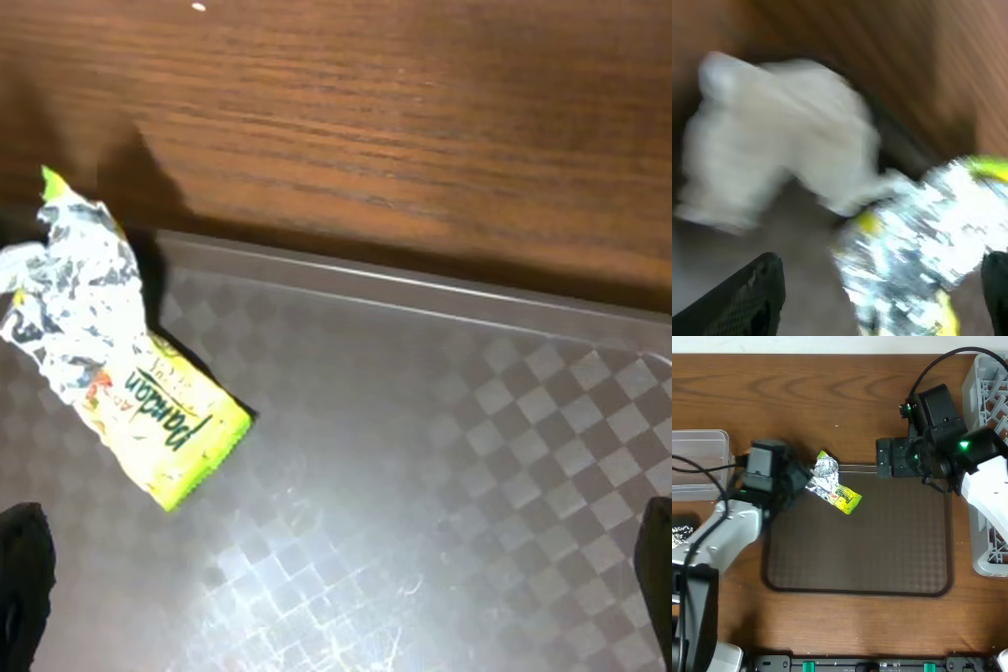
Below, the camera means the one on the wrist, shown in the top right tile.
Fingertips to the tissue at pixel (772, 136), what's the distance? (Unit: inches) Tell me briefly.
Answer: Something like 2.0in.
